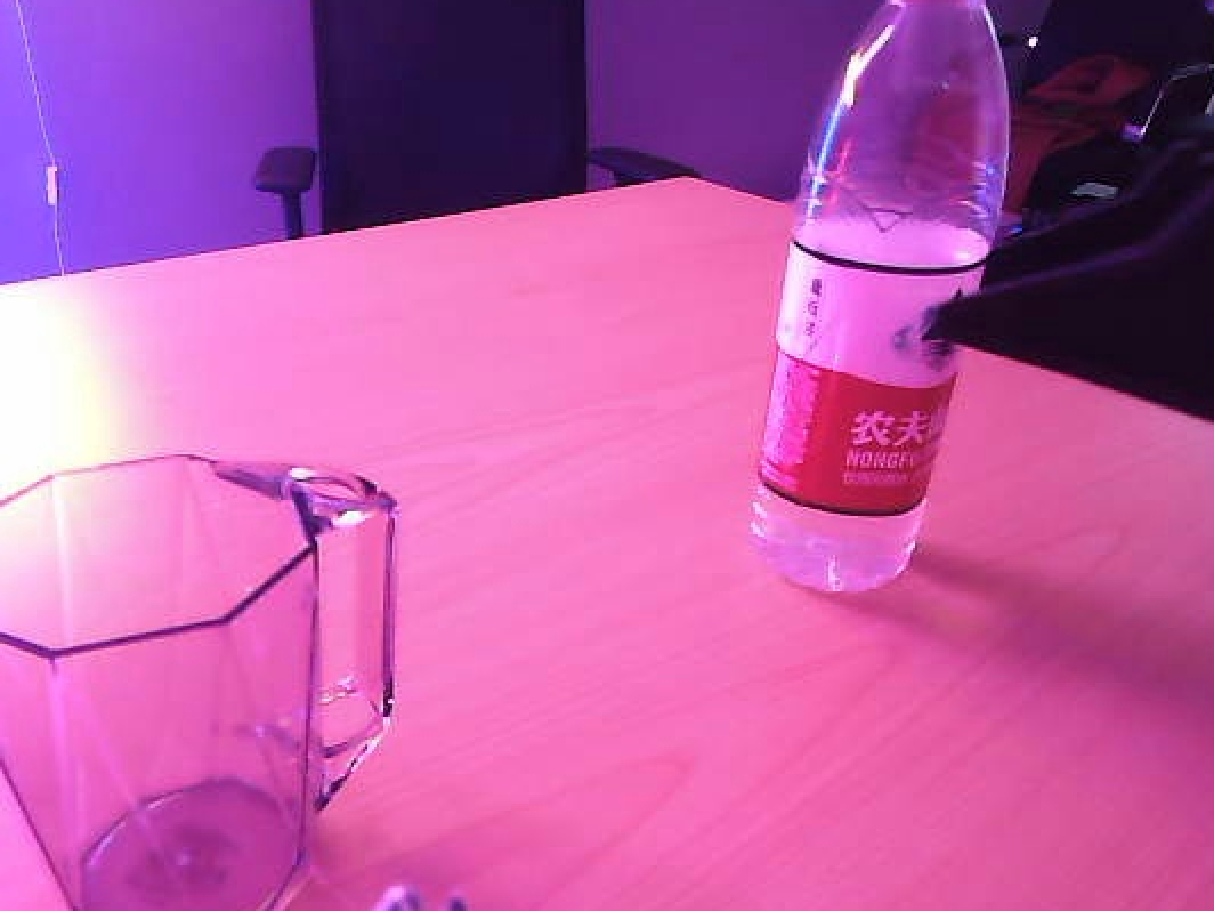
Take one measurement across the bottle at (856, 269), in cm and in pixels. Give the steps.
Real span ≈ 5.6 cm
Endpoints: (788, 256), (962, 291)
Apparent span = sqrt((962 - 788)^2 + (291 - 256)^2) = 177 px
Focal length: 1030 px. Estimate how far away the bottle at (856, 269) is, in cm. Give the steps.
Distance = focal length * real span / apparent span = 1030 * 5.6 / 177 = 32.6 cm
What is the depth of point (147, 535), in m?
0.27
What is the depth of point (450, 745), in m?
0.32
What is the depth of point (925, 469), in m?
0.38
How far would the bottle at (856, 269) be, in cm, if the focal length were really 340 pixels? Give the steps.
Distance = focal length * real span / apparent span = 340 * 5.6 / 177 = 10.8 cm
